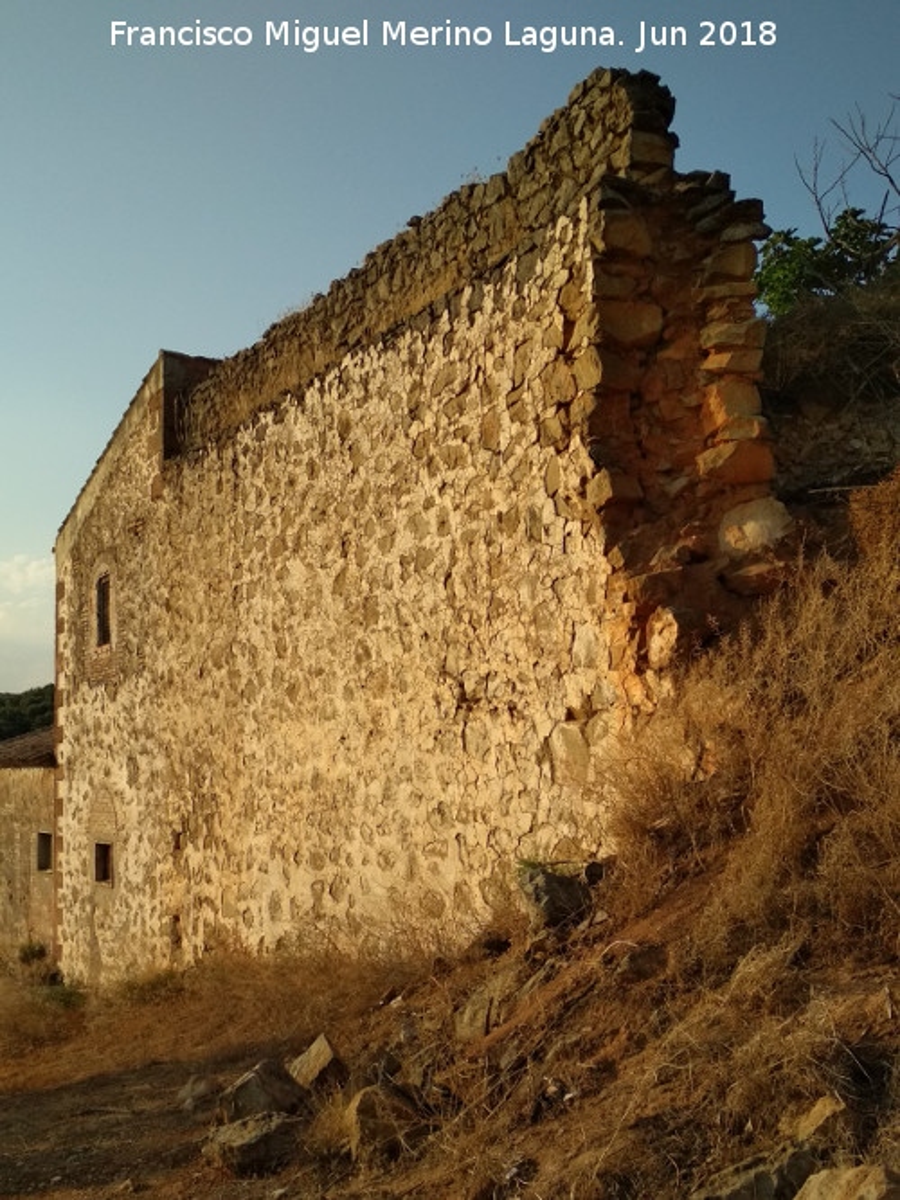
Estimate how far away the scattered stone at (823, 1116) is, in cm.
259.2
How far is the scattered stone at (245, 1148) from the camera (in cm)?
388.2
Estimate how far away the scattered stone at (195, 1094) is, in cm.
515.6
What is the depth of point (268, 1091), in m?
4.195
